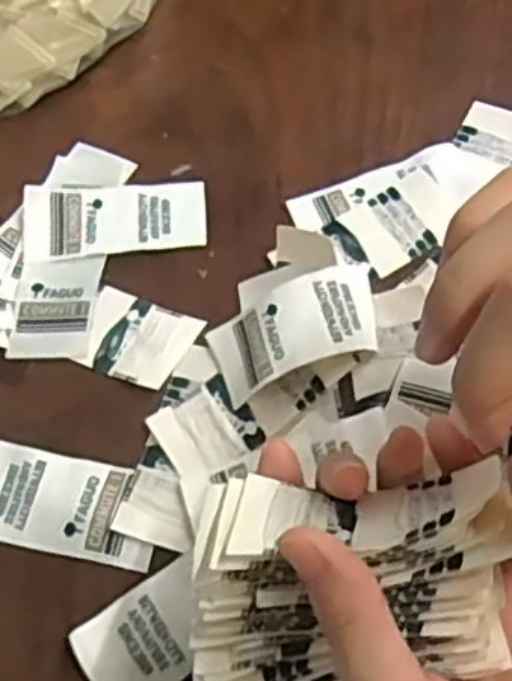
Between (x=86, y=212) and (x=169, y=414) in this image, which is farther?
(x=86, y=212)

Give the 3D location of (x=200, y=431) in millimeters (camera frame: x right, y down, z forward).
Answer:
(-21, 34, 333)

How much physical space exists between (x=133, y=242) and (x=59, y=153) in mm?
65

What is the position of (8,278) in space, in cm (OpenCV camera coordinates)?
(-10.4, -2.7, 37.2)

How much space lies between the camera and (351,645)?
22.0 centimetres

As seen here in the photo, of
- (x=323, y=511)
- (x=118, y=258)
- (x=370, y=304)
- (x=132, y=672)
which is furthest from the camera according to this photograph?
(x=118, y=258)

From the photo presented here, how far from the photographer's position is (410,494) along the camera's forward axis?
0.256 m

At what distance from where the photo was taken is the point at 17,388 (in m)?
0.353

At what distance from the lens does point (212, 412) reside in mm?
335

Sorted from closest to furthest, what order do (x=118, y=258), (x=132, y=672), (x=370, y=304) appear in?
(x=132, y=672) → (x=370, y=304) → (x=118, y=258)

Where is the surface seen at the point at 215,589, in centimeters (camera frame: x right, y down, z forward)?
(-1.1, 6.9, 24.8)

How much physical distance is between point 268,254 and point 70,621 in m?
0.157

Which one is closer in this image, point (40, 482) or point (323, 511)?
point (323, 511)

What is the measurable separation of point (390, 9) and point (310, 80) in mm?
60

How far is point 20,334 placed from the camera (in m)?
0.363

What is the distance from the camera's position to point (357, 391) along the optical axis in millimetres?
333

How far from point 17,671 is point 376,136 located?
255 mm

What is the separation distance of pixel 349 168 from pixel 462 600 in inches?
8.05

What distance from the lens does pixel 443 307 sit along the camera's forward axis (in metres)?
0.212

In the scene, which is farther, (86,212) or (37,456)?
(86,212)

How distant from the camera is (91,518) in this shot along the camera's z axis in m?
0.324

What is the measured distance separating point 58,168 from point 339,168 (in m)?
0.128

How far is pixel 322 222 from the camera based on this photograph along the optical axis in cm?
36.4
